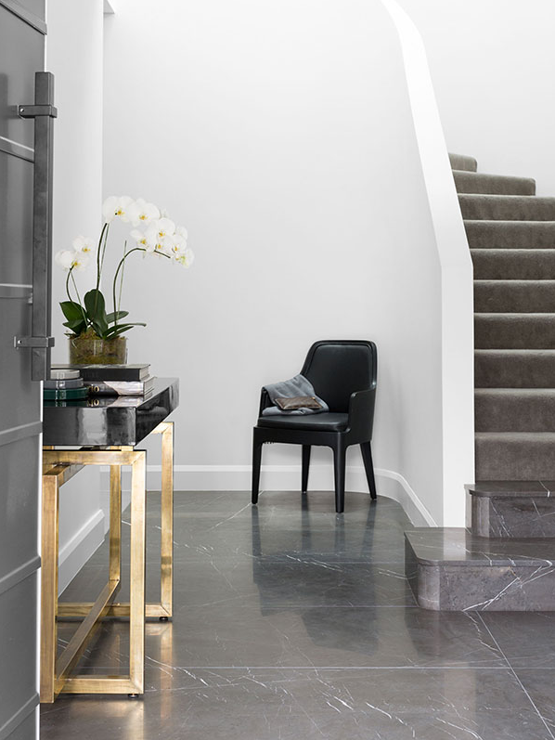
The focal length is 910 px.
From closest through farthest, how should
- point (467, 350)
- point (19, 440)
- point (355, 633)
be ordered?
point (19, 440)
point (355, 633)
point (467, 350)

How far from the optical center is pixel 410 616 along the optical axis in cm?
312

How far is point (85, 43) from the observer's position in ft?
12.7

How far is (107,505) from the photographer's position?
14.2 ft

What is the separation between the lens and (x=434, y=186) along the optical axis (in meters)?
4.13

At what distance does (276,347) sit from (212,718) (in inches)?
132

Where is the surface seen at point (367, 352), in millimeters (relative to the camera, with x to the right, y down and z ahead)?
(520, -103, 5284)

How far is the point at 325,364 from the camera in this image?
211 inches

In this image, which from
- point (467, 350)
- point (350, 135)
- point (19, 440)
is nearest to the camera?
point (19, 440)

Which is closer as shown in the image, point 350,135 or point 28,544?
point 28,544

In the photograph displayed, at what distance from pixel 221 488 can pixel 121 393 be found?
9.87ft

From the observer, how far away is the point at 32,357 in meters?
1.72

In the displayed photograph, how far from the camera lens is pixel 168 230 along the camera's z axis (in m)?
2.85

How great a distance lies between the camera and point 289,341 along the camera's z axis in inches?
218

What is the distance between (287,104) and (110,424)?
361cm

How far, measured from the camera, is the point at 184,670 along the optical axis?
2.66 metres

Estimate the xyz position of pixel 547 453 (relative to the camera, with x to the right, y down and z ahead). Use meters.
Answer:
(1.09, 0.34, 3.68)

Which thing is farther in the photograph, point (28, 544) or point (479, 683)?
point (479, 683)

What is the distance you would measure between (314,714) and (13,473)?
113 cm

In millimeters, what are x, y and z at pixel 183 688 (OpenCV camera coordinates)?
(-254, 861, 2541)

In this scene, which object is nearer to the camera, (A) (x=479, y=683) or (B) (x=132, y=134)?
(A) (x=479, y=683)

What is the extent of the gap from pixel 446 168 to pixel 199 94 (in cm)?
191

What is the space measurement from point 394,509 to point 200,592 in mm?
1762
